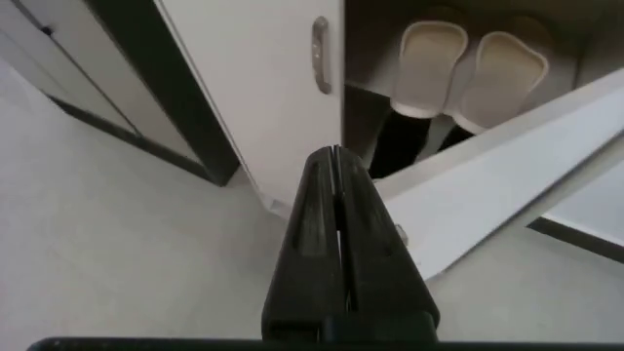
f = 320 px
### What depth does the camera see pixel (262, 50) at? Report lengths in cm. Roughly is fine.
around 45 centimetres

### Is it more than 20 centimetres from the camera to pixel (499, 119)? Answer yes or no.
yes

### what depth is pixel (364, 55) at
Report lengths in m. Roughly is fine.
around 0.53 metres

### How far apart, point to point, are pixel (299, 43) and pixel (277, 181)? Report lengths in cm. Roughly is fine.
around 51 centimetres

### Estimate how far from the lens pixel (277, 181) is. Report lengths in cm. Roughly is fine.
around 87 centimetres

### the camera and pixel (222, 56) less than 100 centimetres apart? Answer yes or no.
yes

